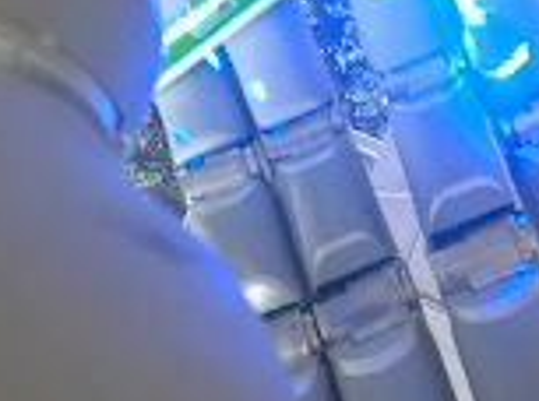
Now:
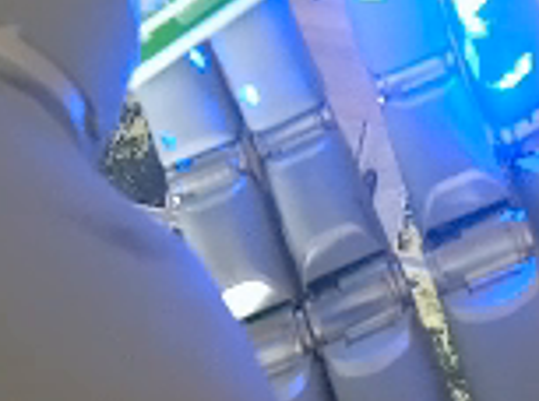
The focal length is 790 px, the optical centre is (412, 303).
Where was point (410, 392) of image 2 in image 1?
moved
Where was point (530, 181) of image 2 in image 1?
moved
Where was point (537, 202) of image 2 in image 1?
moved
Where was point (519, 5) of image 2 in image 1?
moved
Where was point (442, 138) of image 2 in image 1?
moved
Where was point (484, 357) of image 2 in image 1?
moved
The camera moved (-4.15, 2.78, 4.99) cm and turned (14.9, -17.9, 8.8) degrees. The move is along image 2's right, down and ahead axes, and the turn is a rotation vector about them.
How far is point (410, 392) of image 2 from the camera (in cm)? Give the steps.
In image 1: it moved, so can't triangulate
Depth: about 13.1 cm
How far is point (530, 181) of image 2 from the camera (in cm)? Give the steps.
In image 1: it moved, so can't triangulate
Depth: about 13.4 cm
